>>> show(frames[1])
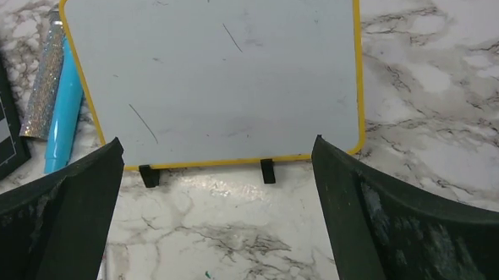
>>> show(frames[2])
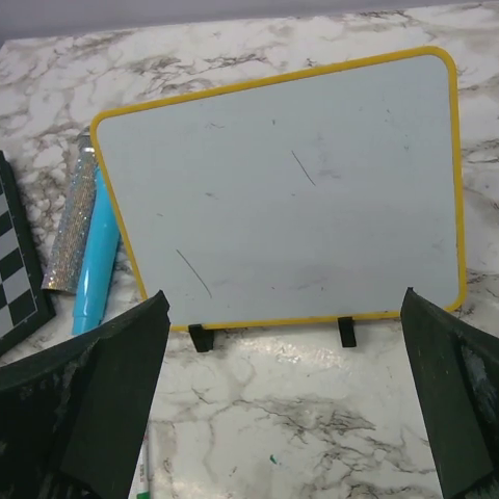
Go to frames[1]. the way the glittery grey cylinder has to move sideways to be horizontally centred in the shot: right.
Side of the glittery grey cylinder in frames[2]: left.
